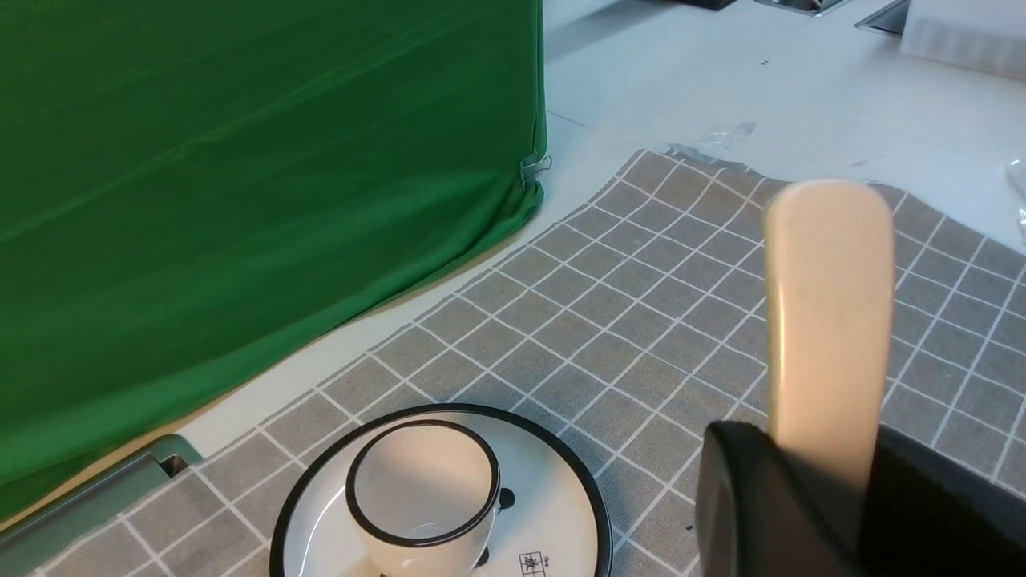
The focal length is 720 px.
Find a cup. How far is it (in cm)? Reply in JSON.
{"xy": [422, 479], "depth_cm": 38.1}
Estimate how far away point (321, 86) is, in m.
0.48
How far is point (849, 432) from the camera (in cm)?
10.3
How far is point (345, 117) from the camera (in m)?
0.51
